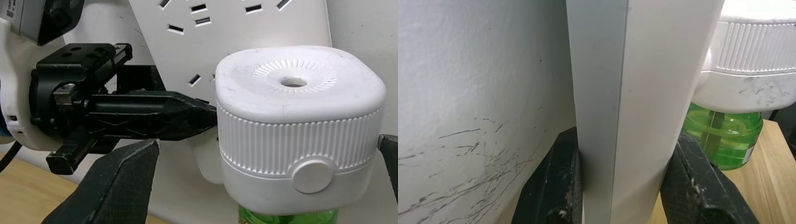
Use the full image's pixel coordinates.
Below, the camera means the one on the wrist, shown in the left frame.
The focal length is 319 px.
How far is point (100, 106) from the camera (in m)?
0.15
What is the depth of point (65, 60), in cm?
15.3
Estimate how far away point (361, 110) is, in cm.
9.2
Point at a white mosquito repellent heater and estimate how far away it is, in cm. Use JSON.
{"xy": [296, 131], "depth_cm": 9.1}
